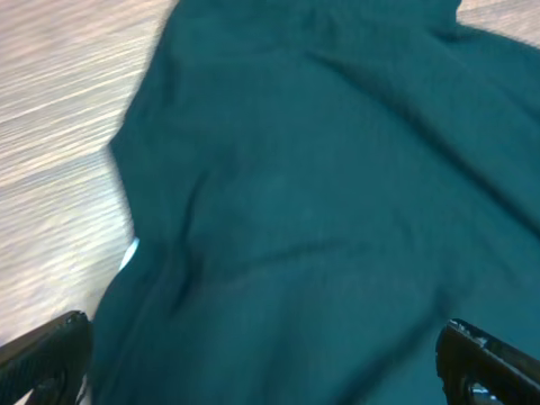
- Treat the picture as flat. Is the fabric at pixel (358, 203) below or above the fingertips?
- above
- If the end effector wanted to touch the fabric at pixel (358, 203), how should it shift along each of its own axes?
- right by 6.6 cm, down by 4.5 cm, forward by 17.0 cm
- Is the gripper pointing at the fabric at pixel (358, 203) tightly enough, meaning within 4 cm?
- no
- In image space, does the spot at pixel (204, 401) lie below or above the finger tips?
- below
